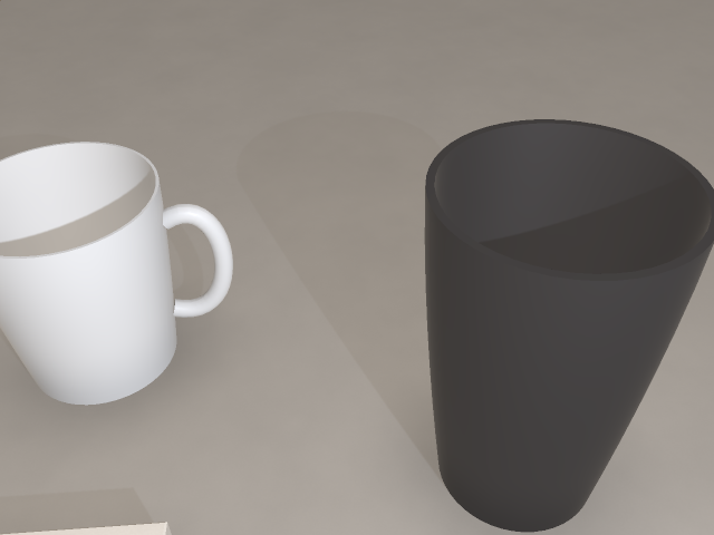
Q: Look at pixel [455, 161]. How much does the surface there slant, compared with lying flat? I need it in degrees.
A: 88 deg
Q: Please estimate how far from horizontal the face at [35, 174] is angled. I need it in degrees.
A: 87 deg
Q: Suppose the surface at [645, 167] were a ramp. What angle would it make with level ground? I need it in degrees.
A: 88 deg
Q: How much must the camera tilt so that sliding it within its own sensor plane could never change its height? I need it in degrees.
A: 50 deg
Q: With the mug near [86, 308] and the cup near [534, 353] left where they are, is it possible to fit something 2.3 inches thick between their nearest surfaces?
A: yes
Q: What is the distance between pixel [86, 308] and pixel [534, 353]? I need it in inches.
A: 8.1 inches
